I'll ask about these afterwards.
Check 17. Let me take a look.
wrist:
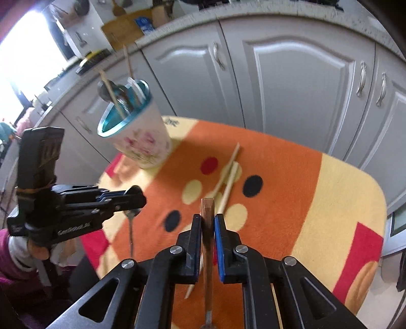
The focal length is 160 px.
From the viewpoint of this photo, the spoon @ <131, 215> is 0.18 meters away.
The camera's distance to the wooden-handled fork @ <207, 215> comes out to 0.12 meters.
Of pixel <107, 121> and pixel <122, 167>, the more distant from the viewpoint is pixel <122, 167>.
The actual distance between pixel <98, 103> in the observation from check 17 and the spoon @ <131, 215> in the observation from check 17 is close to 0.62 meters.
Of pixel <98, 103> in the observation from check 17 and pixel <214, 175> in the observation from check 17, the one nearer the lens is pixel <214, 175> in the observation from check 17.
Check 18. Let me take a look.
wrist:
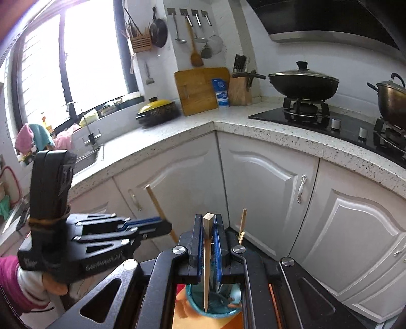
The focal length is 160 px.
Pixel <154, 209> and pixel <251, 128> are 0.49 meters apart.
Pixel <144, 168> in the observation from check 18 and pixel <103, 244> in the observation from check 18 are 0.47 meters apart.
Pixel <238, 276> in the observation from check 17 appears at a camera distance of 0.06 meters.
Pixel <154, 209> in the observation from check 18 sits 0.63 meters from the camera.
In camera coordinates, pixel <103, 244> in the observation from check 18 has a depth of 0.11 meters.
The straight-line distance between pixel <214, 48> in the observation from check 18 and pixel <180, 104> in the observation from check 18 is 0.48 meters.
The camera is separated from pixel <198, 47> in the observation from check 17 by 0.40 meters.
